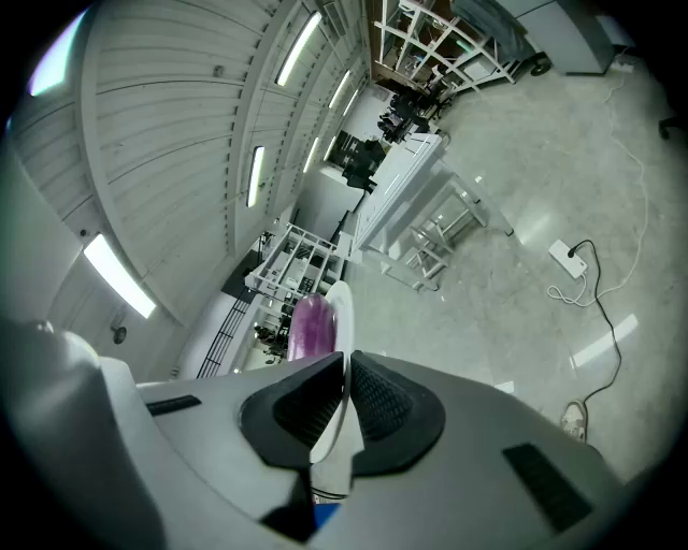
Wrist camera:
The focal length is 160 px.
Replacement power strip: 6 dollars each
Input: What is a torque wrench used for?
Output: It is used to tighten a bolt or nut to a specific torque.
Input: In this picture, how far from the camera is the point at <304, 127>?
Output: Roughly 3.31 metres.
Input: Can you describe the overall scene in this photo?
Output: A wide, fisheye view shows a bright indoor workspace, tilted at an angle, with a pale shiny floor and a white ribbed ceiling with long lights. In the foreground, a gripper with dark pads holds a pale, thin-edged item beside a glossy purple object. White tables, a stool and metal frames stand further back.
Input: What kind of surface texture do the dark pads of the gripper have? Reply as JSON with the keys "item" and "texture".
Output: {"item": "gripper pads", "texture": "fine raised grid or bumps"}
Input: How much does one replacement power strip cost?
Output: 6 dollars
